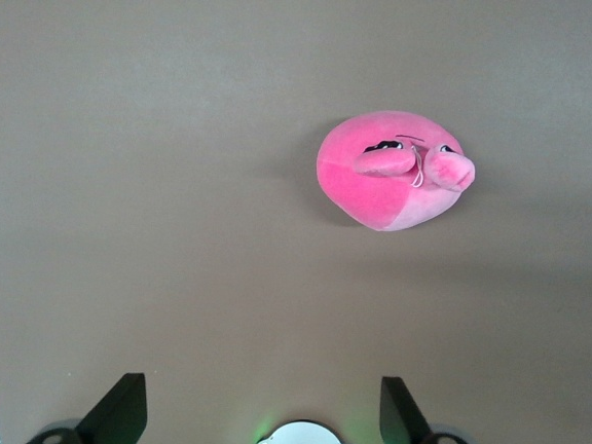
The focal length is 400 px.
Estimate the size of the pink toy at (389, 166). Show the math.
Actual size ~ 16.3 cm
Opposite edges: (339, 124), (443, 211)
Size in pixels = sqrt((443 - 339)**2 + (211 - 124)**2) = 136 px
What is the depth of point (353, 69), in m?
0.53
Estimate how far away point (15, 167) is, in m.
0.64
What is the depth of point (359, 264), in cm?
60.9
